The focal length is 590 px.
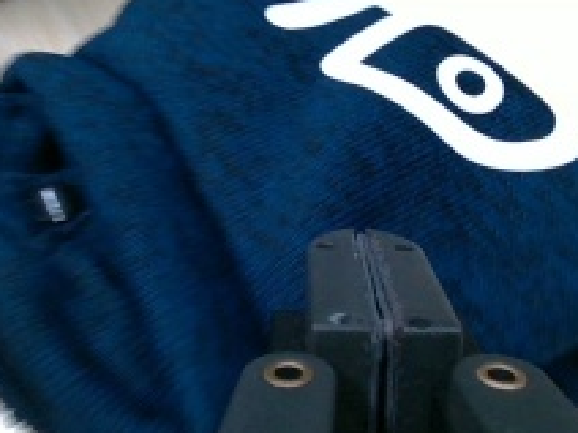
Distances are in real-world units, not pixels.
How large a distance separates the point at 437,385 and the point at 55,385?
8.4cm

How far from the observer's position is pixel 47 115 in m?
0.157

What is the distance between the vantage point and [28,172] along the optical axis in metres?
0.156

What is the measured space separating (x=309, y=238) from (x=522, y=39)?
0.184 metres

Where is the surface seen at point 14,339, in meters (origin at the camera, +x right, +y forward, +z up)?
(-0.062, 0.134, -0.028)

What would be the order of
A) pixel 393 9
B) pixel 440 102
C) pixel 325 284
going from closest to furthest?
pixel 325 284 → pixel 440 102 → pixel 393 9

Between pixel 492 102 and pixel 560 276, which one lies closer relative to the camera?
pixel 560 276

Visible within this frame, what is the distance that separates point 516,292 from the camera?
0.426ft

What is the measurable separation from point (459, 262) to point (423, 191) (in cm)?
2.1

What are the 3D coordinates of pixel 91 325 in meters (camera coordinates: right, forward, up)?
(-0.044, 0.133, -0.025)

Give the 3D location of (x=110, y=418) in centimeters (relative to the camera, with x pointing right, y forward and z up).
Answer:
(-3.3, 10.8, -3.7)

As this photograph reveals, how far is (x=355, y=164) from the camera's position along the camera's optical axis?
14.4 cm

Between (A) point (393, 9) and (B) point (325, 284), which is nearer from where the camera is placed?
(B) point (325, 284)

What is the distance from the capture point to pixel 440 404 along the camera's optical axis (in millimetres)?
73

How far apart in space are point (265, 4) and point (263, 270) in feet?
0.330

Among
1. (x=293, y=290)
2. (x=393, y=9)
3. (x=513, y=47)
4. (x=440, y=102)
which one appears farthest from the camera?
(x=513, y=47)

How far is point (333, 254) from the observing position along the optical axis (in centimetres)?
10.0

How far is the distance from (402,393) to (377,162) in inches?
3.09

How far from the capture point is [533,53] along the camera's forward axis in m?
0.254

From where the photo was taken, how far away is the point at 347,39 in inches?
6.77

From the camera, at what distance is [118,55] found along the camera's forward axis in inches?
6.90

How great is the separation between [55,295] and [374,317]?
8.7cm

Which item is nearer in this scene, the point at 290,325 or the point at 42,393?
the point at 290,325
